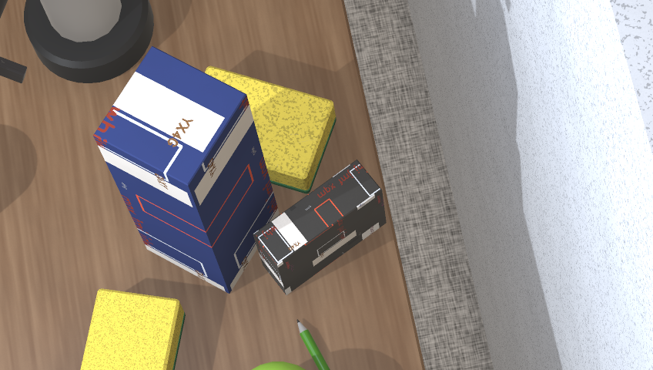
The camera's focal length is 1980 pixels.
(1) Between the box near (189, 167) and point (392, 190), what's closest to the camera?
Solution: the box near (189, 167)
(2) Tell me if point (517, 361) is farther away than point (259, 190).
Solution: yes
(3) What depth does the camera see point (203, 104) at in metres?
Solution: 1.26 metres
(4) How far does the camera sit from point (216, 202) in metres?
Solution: 1.31 metres
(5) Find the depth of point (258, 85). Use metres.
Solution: 1.46 metres
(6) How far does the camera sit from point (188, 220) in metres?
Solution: 1.31 metres
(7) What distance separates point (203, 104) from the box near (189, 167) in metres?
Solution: 0.04 metres
